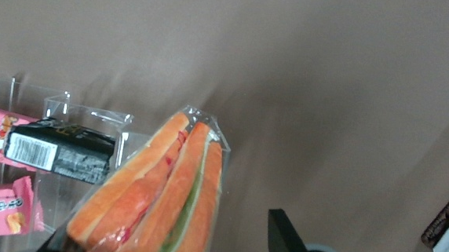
Operator: Before grasping the black box near 61,147, does the gripper need to go left?
Robot: Yes
Operator: What's the left-right and up-down distance between where the gripper is pointing and the sandwich near 159,210?
Robot: 0.8 centimetres to the left, then 1.2 centimetres up
Operator: In the tool frame, what's the up/down move from the current aim to the black box near 61,147?
Robot: 1.8 centimetres up
Operator: Given the gripper's current pointing direction, how far ahead of the fingertips is the black box near 61,147?
Robot: About 6.2 centimetres
Operator: Estimate the distance between the camera and the sandwich near 159,210.
Robot: About 13.1 centimetres
